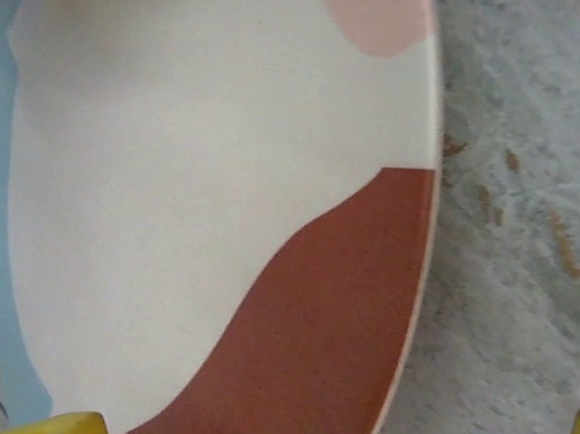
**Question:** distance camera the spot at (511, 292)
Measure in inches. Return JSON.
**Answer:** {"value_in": 3.9}

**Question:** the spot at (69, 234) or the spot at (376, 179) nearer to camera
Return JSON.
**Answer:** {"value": "spot at (376, 179)"}

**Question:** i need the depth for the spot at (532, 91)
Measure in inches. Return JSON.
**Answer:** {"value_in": 3.6}

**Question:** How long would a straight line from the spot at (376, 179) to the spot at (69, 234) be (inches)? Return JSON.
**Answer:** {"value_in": 6.3}

